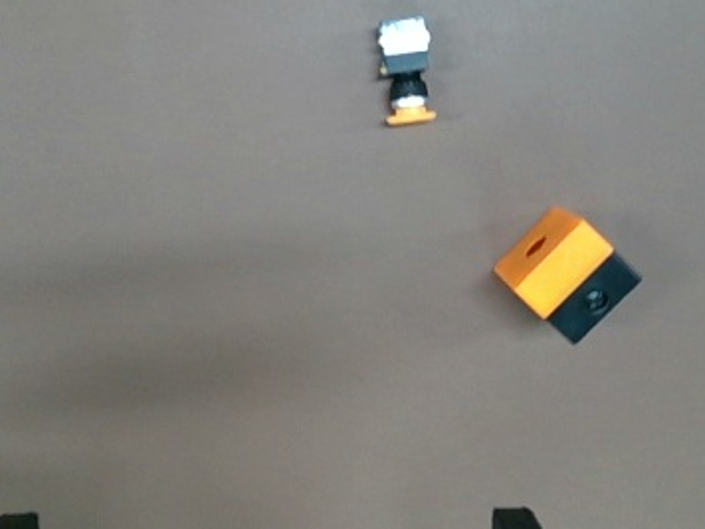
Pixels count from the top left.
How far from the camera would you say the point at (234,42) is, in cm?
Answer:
Its depth is about 59.3 centimeters.
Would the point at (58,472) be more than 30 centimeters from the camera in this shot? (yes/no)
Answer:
yes
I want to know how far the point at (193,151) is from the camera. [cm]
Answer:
It's about 61.0 centimeters away.
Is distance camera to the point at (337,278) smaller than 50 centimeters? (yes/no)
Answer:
no
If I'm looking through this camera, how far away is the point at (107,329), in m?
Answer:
The camera is 0.638 meters from the point at (107,329).
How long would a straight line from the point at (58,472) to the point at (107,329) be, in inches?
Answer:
5.5 inches
